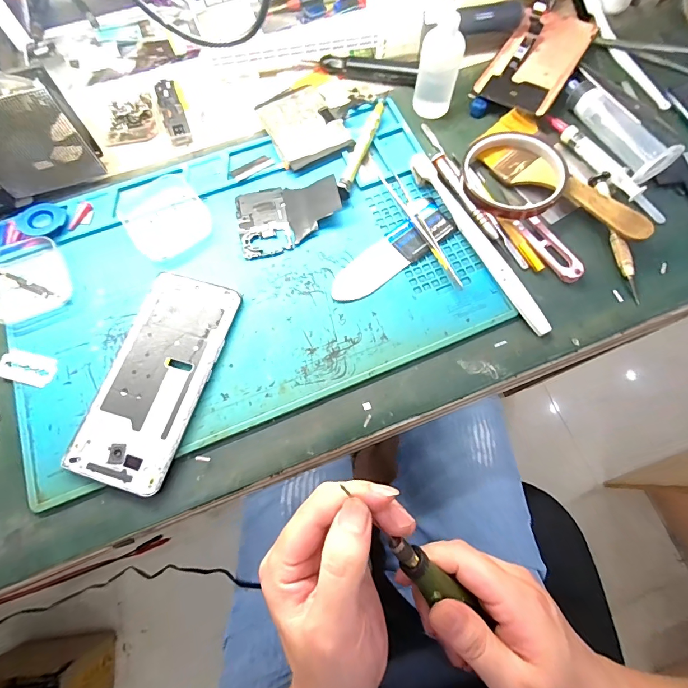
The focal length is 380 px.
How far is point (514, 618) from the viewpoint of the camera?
212 millimetres

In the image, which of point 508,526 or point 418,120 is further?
point 508,526

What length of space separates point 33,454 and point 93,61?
1.272 ft

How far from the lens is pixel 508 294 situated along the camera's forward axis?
11.82 inches

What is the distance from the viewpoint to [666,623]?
2.905 feet

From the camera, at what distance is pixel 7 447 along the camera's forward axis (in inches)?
10.67

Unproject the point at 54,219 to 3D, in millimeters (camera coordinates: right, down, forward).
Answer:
(-240, -103, 317)

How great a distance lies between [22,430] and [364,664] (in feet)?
0.897

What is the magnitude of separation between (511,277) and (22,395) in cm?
38.0

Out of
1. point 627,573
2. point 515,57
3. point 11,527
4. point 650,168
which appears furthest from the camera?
point 627,573

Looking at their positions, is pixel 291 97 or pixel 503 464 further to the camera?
pixel 503 464

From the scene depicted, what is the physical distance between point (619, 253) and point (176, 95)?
41.9 cm

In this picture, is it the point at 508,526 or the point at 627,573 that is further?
the point at 627,573

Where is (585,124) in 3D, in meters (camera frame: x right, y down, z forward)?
(0.225, -0.205, 0.355)

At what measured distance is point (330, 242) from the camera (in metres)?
0.323

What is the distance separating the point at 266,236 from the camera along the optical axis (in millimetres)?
323

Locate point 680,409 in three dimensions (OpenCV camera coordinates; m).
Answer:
(0.777, 0.151, 0.881)

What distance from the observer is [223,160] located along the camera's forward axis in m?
0.349

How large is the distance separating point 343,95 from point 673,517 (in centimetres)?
112.4

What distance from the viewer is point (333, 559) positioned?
18.2 centimetres

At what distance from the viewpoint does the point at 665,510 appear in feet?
2.956

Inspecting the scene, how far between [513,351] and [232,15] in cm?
44.3

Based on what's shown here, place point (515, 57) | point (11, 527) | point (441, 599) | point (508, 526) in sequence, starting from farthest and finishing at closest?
point (508, 526) → point (515, 57) → point (11, 527) → point (441, 599)
